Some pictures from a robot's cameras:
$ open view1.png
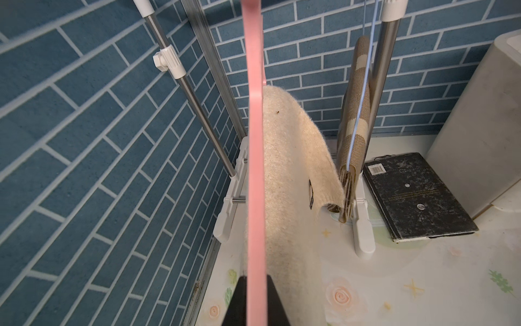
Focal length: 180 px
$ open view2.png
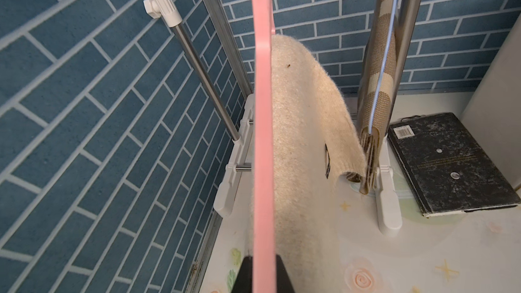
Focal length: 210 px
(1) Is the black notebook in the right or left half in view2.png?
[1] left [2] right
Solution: 2
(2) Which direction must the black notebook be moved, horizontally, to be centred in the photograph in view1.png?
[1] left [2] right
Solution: 1
